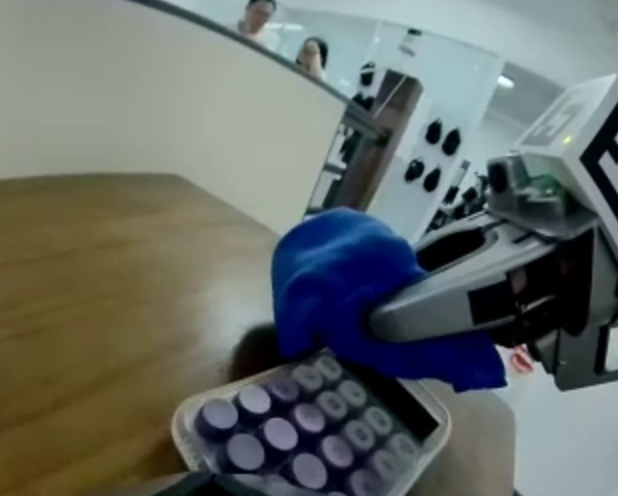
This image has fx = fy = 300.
[request] For the calculator located at (313,425) and the spot at pixel (477,441), which is farther from the camera?
[reply] the spot at pixel (477,441)
[request] Of the spot at pixel (389,121) and the spot at pixel (41,227), which sits deeper in the scene?
[reply] the spot at pixel (389,121)
[request] Say the depth of the spot at pixel (451,361). I need it in centimeters.
[reply] 17.1 cm
